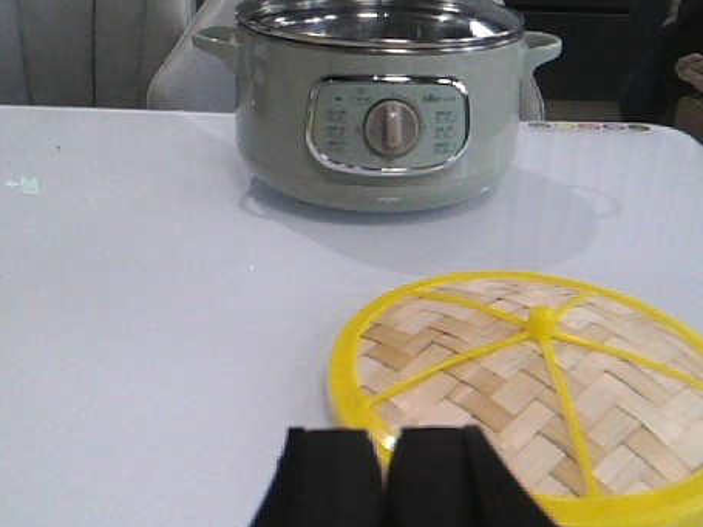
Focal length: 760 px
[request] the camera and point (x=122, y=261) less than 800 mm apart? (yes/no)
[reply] yes
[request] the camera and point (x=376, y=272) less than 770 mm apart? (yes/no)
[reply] yes
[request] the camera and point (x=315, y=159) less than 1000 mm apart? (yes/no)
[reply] yes
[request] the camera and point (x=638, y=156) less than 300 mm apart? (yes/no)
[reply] no
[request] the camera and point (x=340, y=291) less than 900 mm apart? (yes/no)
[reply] yes
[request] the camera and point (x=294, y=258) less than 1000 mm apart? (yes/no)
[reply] yes
